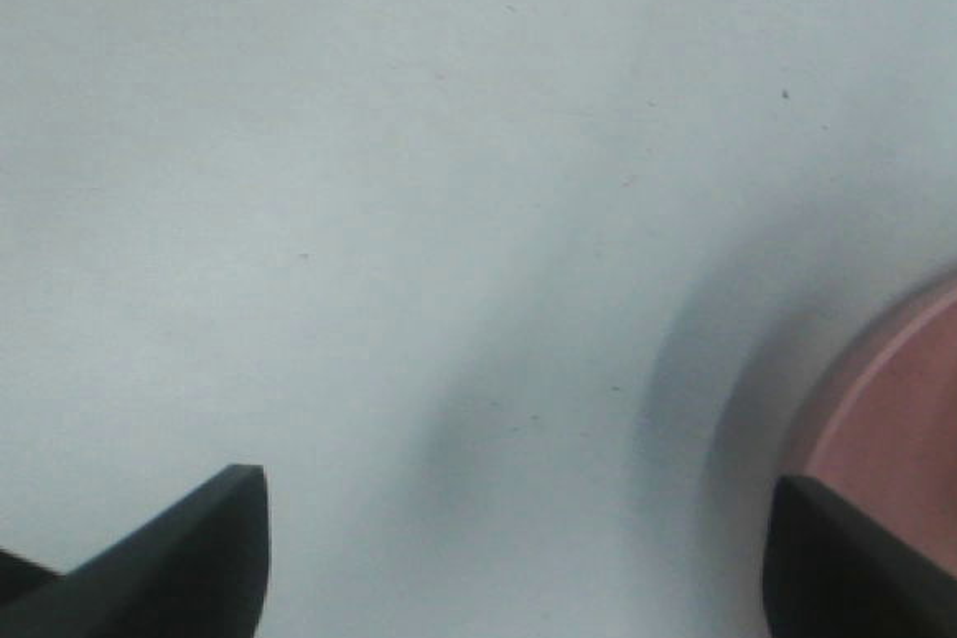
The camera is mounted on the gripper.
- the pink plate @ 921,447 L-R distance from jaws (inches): 5 right
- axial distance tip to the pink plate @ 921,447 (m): 0.10
